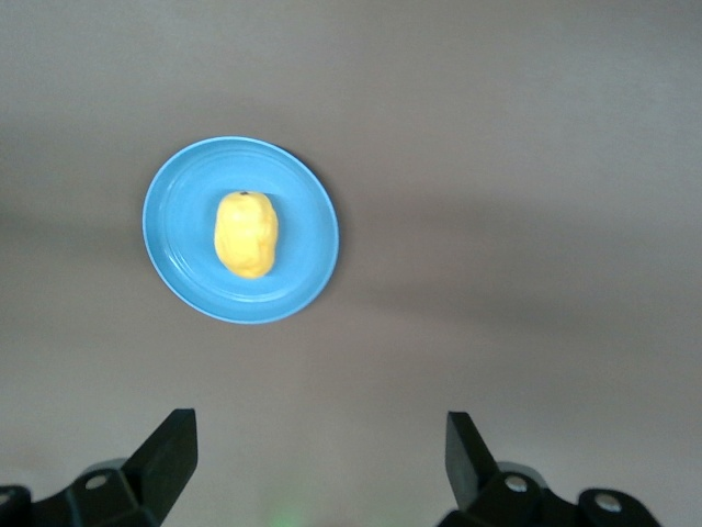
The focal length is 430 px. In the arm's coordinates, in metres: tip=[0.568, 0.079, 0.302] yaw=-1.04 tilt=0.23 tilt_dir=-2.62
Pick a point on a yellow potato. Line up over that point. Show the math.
Yellow potato: at (247, 219)
Spot straight below the gripper: (339, 230)
Offset right in the image ≈ -0.086 m
Offset up in the image ≈ 0.018 m
Image right, in the arm's axes = (cos(yaw), sin(yaw)) = (cos(-1.04), sin(-1.04)) = (0.506, -0.862)
Image up, in the arm's axes = (-sin(yaw), cos(yaw)) = (0.862, 0.506)
Move = offset right · image right + offset up · image up = -0.086 · (0.506, -0.862) + 0.018 · (0.862, 0.506) = (-0.028, 0.083) m
Target = tip + move = (0.568, 0.079) + (-0.028, 0.083) = (0.540, 0.162) m
Distance to move = √((-0.028)² + 0.083²) = 0.088 m
Lined up already (within 0.02 m)? 0.088 ≥ 0.02, so no
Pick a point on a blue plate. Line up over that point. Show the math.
Blue plate: at (215, 167)
Spot straight below the gripper: (339, 230)
Offset right in the image ≈ -0.123 m
Offset up in the image ≈ 0.062 m
Image right, in the arm's axes = (cos(yaw), sin(yaw)) = (cos(-1.04), sin(-1.04)) = (0.506, -0.862)
Image up, in the arm's axes = (-sin(yaw), cos(yaw)) = (0.862, 0.506)
Move = offset right · image right + offset up · image up = -0.123 · (0.506, -0.862) + 0.062 · (0.862, 0.506) = (-0.009, 0.137) m
Target = tip + move = (0.568, 0.079) + (-0.009, 0.137) = (0.559, 0.216) m
Distance to move = √((-0.009)² + 0.137²) = 0.137 m
Lined up already (within 0.02 m)? 0.137 ≥ 0.02, so no
